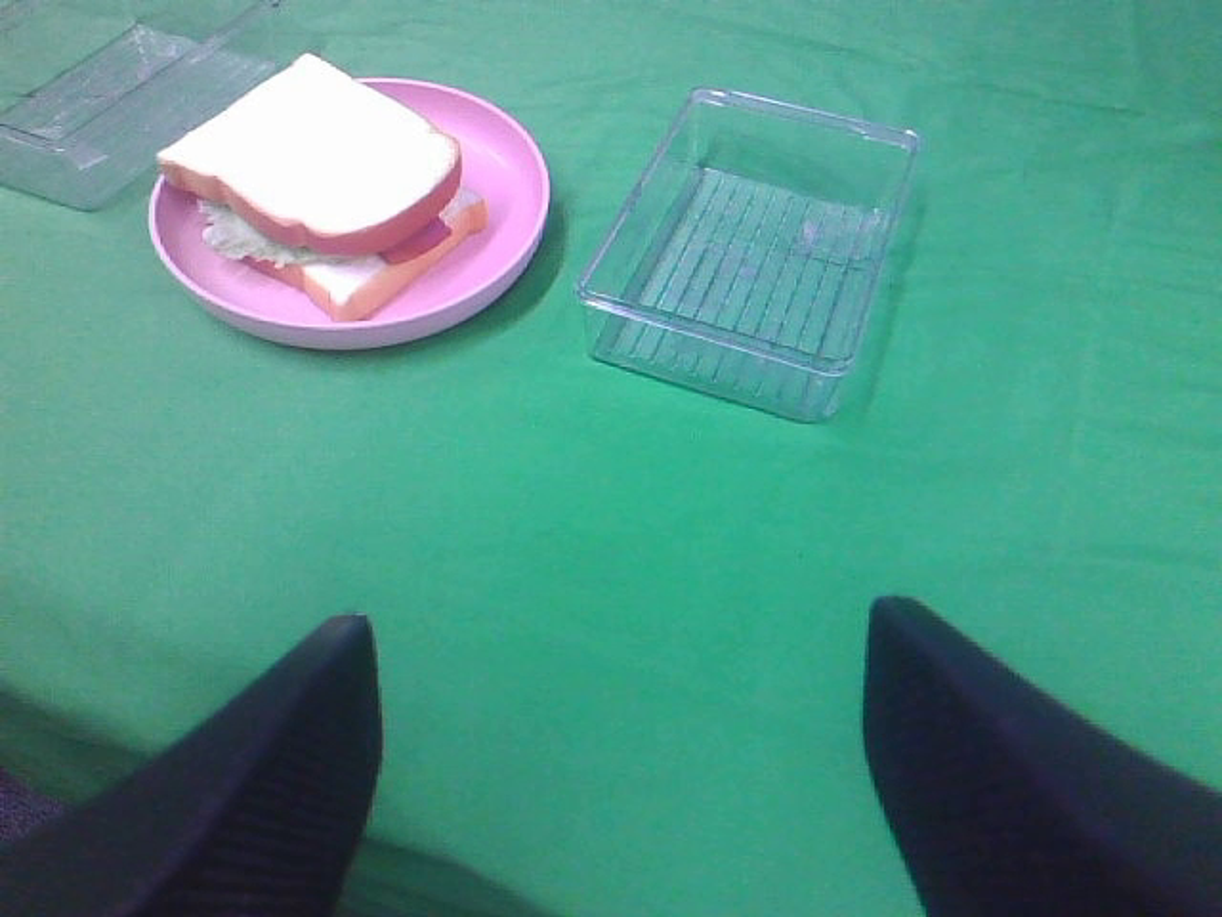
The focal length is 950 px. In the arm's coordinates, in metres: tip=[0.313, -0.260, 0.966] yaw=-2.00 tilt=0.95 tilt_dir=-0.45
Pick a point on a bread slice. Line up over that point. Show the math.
Bread slice: pixel (319, 161)
Going straight down, the gripper lands at: (579, 913)
Error right in the image ≈ -0.132 m
Error up in the image ≈ 0.337 m
Image right, in the arm's axes = (cos(yaw), sin(yaw)) = (cos(-2.00), sin(-2.00)) = (-0.416, -0.909)
Image up, in the arm's axes = (-sin(yaw), cos(yaw)) = (0.909, -0.416)
Move = error right × image right + error up × image up = -0.132 × (-0.416, -0.909) + 0.337 × (0.909, -0.416) = (0.361, -0.020) m
New position = tip + move = (0.313, -0.260) + (0.361, -0.020) = (0.674, -0.280) m
Distance to move = √(0.361² + (-0.020)²) = 0.362 m
Lined up already (within 0.02 m)? 0.362 ≥ 0.02, so no
